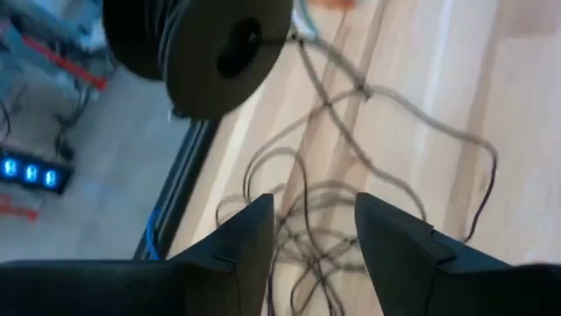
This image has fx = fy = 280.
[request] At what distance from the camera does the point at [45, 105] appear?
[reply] The distance from the camera to the point at [45, 105] is 2.604 metres.
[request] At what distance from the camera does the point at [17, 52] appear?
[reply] The distance from the camera to the point at [17, 52] is 2.367 metres.
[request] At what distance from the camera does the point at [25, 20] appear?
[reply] The distance from the camera to the point at [25, 20] is 2.494 metres.
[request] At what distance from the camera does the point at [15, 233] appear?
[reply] The distance from the camera to the point at [15, 233] is 2.301 metres.
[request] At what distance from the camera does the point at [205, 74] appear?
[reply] The distance from the camera to the point at [205, 74] is 0.099 metres.
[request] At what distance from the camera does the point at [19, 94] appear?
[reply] The distance from the camera to the point at [19, 94] is 2.459 metres.
